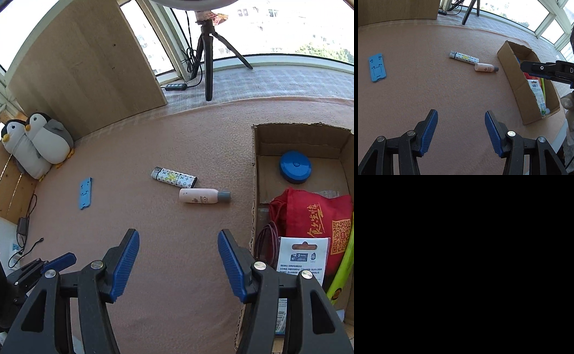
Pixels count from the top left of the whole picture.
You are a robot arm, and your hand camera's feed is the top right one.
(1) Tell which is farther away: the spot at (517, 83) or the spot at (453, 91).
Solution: spot at (517, 83)
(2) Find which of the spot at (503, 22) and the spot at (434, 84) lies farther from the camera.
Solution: spot at (503, 22)
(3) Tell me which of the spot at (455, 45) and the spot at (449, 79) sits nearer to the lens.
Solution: spot at (449, 79)
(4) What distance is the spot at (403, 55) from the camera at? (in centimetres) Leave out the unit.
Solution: 23.2
